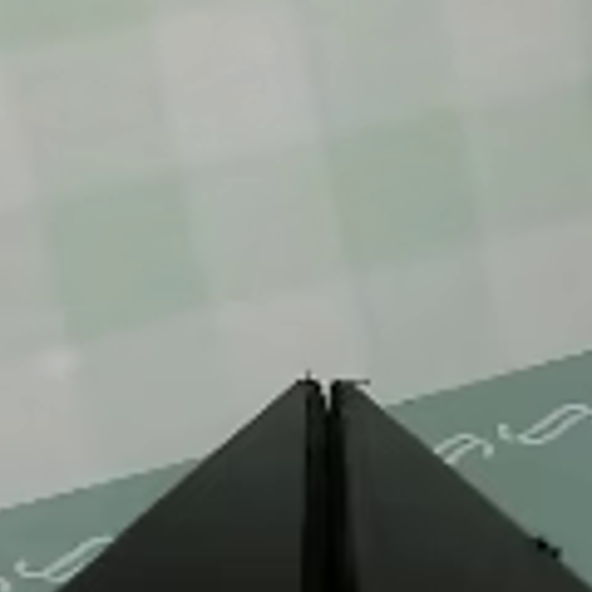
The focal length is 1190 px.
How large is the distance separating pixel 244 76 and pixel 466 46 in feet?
0.200

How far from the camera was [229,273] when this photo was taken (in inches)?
12.42

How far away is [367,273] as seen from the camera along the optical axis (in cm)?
32.2

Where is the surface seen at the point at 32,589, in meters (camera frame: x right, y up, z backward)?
(-0.070, -0.078, -0.320)

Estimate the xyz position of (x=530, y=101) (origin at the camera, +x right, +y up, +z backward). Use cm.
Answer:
(6.4, 5.4, -32.2)

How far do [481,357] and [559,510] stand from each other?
5.2 centimetres

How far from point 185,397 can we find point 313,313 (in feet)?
0.134

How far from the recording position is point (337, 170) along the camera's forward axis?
0.316 meters

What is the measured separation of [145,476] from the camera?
1.051ft

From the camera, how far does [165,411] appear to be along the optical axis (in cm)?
31.9

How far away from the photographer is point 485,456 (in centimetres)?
33.6

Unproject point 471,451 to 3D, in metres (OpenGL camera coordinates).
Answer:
(0.049, -0.044, -0.335)

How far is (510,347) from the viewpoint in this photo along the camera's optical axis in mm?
332

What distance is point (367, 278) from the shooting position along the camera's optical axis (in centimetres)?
32.2

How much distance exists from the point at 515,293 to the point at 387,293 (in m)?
0.037

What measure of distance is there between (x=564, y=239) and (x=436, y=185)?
1.60 inches

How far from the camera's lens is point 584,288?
0.333m

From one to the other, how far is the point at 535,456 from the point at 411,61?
118 mm
